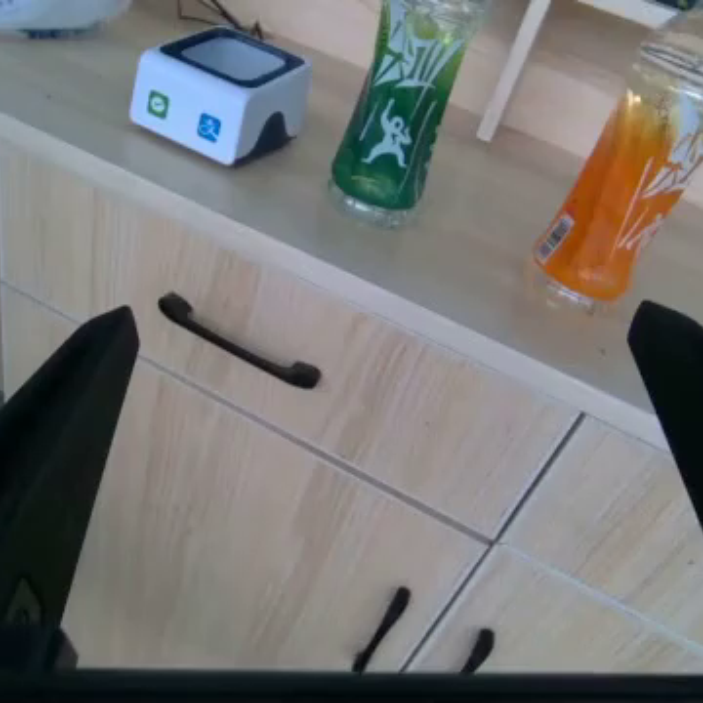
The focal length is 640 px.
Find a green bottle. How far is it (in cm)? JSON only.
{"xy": [401, 98], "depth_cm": 38.3}
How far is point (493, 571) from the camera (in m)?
0.468
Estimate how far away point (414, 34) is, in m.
0.358
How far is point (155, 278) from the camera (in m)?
0.443
